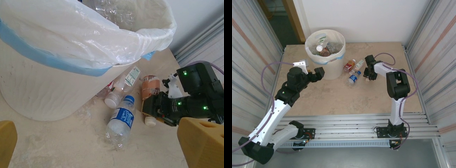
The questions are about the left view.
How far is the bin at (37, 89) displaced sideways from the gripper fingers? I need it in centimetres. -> 8.6 centimetres to the left, roughly.
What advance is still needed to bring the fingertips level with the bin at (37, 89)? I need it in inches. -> Something like 5.2 inches.
